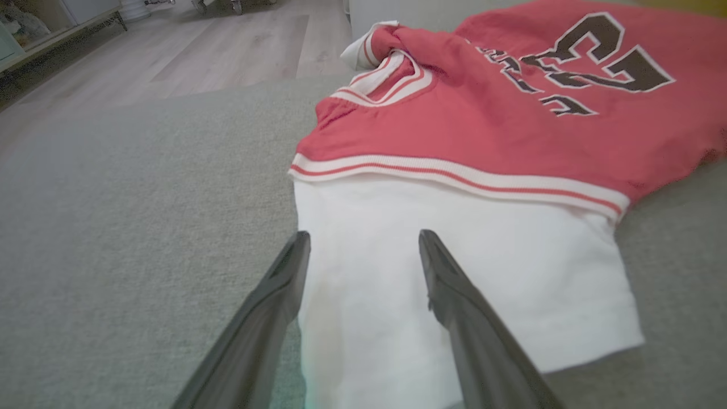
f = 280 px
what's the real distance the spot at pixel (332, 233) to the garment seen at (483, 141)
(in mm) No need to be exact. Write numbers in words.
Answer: one hundred one millimetres
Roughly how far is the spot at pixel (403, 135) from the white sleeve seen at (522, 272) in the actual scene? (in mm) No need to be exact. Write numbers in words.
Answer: one hundred three millimetres
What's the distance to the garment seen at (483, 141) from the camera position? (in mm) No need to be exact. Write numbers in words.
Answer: one hundred fifty-eight millimetres
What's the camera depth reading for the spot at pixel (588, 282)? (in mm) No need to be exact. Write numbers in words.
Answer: ninety-nine millimetres
